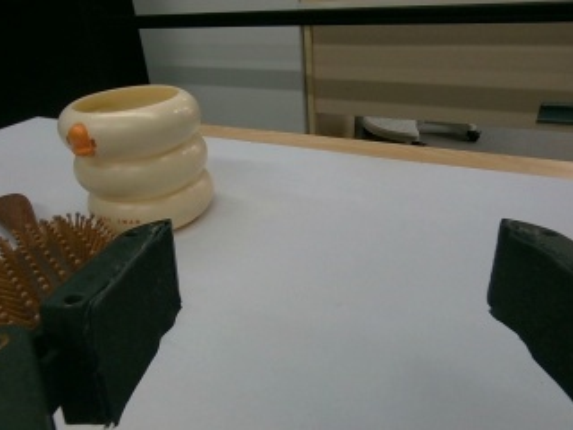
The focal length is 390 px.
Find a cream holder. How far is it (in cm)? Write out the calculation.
Pixel: (128, 128)
Endpoints: (73, 172), (205, 147)
Span in pixels = √((205 - 73)² + (172 - 147)²) = 134 px
Actual span ≈ 9.8 cm
Depth = focal length · actual span / span in pixels = 390 · 9.8 / 134 = 28.5 cm
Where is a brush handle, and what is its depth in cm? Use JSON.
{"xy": [11, 210], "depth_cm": 32.1}
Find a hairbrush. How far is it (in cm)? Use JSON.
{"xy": [20, 271], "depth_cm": 22.8}
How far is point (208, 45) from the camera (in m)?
1.528
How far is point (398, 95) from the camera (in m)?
1.389
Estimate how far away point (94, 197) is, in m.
0.298
